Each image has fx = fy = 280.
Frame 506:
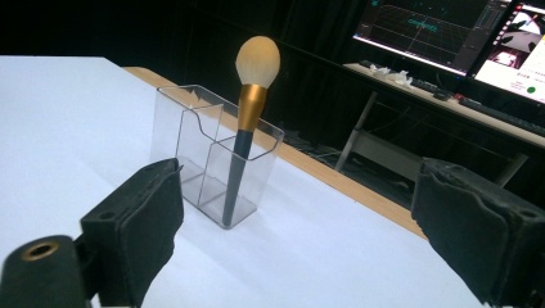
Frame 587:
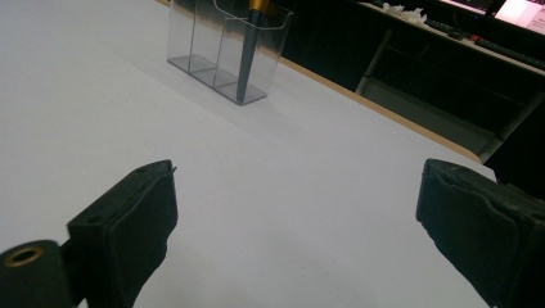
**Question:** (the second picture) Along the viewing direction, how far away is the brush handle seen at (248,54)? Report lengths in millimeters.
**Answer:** Relative to the camera, the brush handle seen at (248,54) sits at a depth of 281 millimeters.

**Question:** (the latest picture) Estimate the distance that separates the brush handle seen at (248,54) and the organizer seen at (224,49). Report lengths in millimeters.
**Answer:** The real-world distance between the brush handle seen at (248,54) and the organizer seen at (224,49) is approximately 32 millimeters.

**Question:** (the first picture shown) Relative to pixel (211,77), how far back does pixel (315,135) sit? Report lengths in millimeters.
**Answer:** The range offset of pixel (315,135) beyond pixel (211,77) is 649 millimeters.

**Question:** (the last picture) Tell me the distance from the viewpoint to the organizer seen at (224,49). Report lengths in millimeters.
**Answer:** The range from the camera to the organizer seen at (224,49) is 294 millimeters.

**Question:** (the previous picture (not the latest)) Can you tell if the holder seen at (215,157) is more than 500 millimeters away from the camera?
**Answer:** nope

